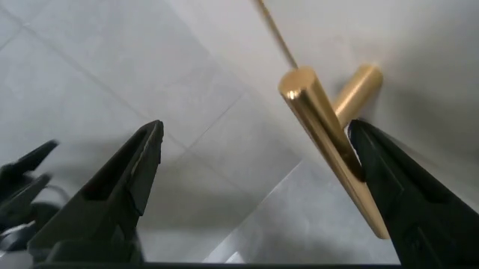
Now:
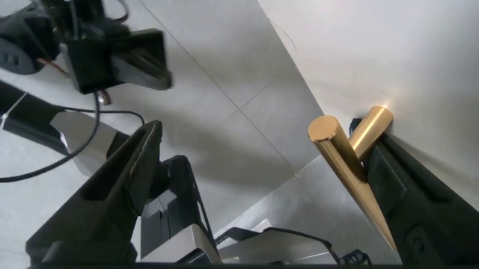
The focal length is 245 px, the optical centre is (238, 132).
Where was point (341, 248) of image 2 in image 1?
out of view
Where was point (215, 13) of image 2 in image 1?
[147, 56]
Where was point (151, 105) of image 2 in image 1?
[86, 158]
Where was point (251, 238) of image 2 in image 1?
out of view
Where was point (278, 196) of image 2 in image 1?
[242, 233]
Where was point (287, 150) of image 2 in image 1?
[245, 183]
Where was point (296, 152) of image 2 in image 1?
[254, 184]
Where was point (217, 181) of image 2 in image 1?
[175, 227]
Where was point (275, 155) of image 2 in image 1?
[234, 190]
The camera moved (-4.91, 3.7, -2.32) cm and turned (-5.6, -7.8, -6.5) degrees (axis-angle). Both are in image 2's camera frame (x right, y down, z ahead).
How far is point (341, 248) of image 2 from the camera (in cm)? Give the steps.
Match in image 1: out of view, so can't triangulate
Depth by eye ≈ 70.1 cm
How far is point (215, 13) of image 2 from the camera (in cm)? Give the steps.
Match in image 1: (147, 56)
Lens distortion: small
Corrected for the turn = (147, 56) rotated by (5.6, 7.8, 6.5) degrees = (191, 24)
Disparity in x = 191 − 215 = -24 px
Pixels from centre = 191 − 238 = -47 px
Depth = (focal length × move right − pixels from centre × move ahead) ÷ disparity = (245 × (-4.91) − (-47) × (-2.32)) ÷ (-24) = (-1202.95 − 109.04) ÷ (-24) = -1311.99 ÷ (-24) = 54.7 cm
